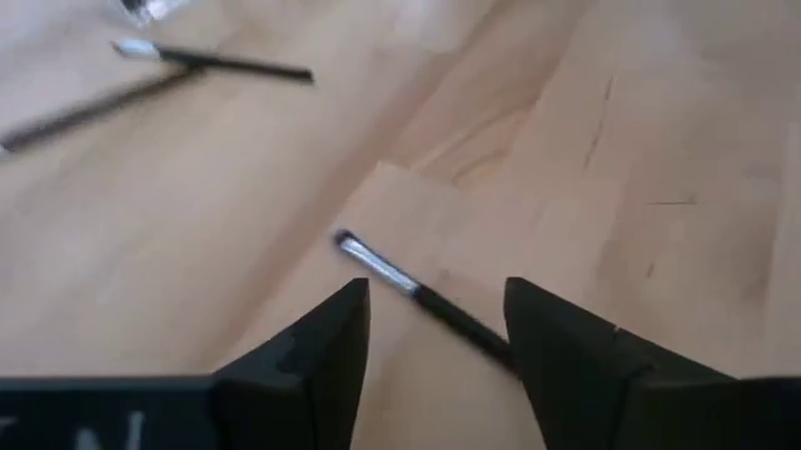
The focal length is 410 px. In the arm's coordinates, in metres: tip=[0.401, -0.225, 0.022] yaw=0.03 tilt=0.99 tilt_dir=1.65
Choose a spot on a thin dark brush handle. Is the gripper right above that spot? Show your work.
Thin dark brush handle: pixel (434, 304)
Where the gripper would land: (441, 334)
Error right in the image ≈ -0.002 m
Error up in the image ≈ 0.010 m
Image right, in the arm's axes = (cos(yaw), sin(yaw)) = (cos(0.03), sin(0.03)) = (1.000, 0.030)
Image up, in the arm's axes = (-sin(yaw), cos(yaw)) = (-0.030, 1.000)
Move = error right * image right + error up * image up = -0.002 * (1.000, 0.030) + 0.010 * (-0.030, 1.000) = (-0.002, 0.010) m
Goal = tip + move = (0.401, -0.225) + (-0.002, 0.010) = (0.399, -0.215) m
Distance to move = sqrt((-0.002)^2 + 0.010^2) = 0.010 m
Lined up (within 0.02 m)? 0.010 < 0.02, so yes
